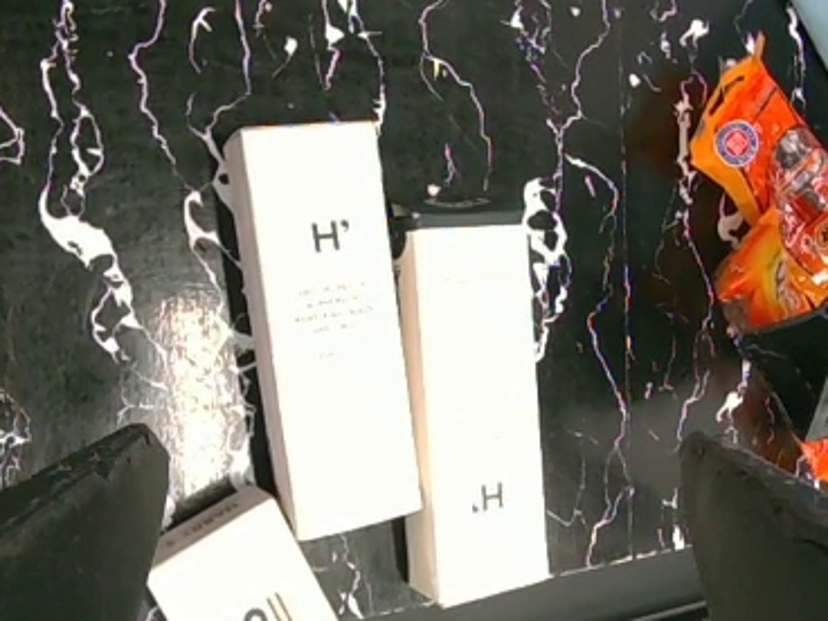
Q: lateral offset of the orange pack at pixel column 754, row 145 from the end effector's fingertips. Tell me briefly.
171 mm to the right or so.

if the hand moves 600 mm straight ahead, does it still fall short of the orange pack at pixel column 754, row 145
no

